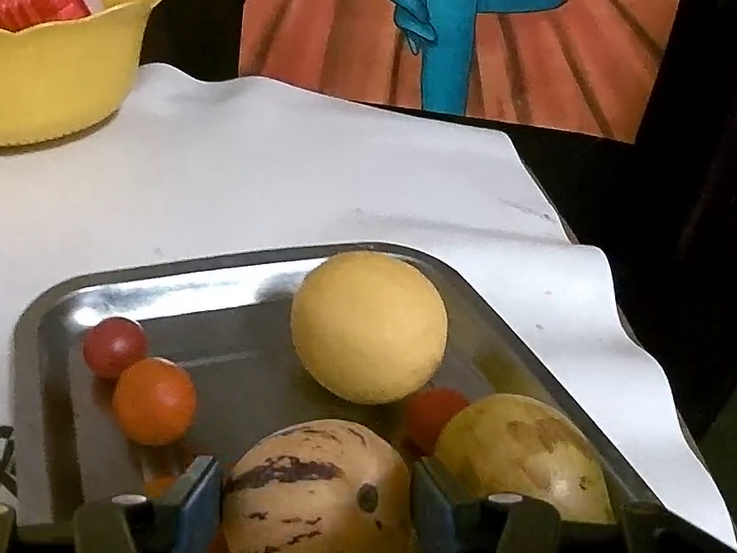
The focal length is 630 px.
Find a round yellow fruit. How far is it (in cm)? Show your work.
Location: (367, 328)
Edge pixels: (303, 281), (434, 373)
Size in pixels = sqrt((434 - 303)**2 + (373 - 281)**2) = 160 px
True size ~ 5.9 cm
Depth = focal length * true size / size in pixels = 630 * 5.9 / 160 = 23.2 cm
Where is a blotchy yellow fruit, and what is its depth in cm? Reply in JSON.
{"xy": [520, 459], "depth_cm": 16.5}
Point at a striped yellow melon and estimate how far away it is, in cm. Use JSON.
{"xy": [317, 510], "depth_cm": 13.7}
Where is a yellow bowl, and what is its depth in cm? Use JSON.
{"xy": [28, 77], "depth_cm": 33.8}
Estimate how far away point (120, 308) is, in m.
0.27
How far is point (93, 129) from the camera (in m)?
0.43
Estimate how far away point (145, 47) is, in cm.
66.1
